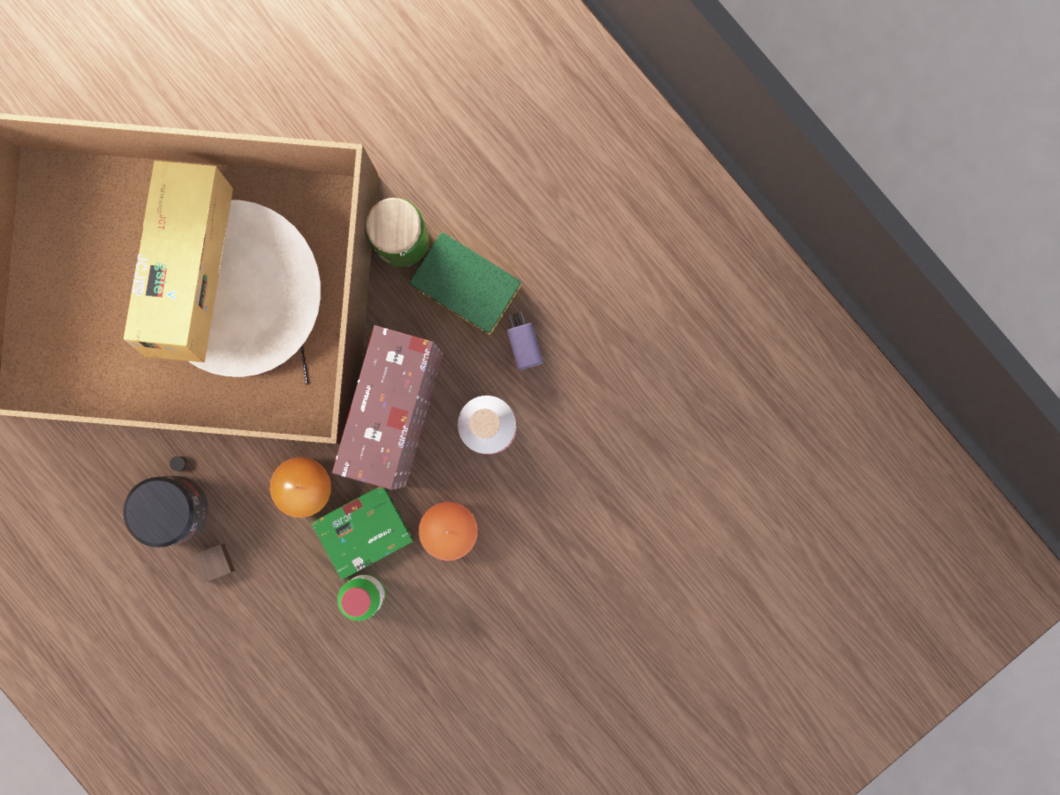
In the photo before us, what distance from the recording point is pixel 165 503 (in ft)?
7.23

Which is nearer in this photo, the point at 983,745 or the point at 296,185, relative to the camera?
the point at 296,185

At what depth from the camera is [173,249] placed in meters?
2.17

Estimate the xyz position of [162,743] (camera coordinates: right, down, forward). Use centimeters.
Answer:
(-40.2, 37.9, 230.7)

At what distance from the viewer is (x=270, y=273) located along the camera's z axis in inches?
89.79

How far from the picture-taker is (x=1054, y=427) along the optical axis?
191.6cm

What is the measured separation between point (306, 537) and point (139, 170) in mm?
445

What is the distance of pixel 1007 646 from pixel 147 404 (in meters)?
0.98

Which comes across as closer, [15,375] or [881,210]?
[881,210]

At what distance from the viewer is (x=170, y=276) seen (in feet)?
7.12

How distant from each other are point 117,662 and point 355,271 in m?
0.53

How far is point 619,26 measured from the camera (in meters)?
2.32

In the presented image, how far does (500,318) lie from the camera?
231.0cm

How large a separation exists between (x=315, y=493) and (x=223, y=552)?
123mm

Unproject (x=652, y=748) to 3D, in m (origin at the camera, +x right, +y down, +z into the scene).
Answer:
(0.134, 0.384, 2.306)

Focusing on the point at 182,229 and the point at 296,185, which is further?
the point at 296,185

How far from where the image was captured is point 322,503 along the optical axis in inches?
89.50
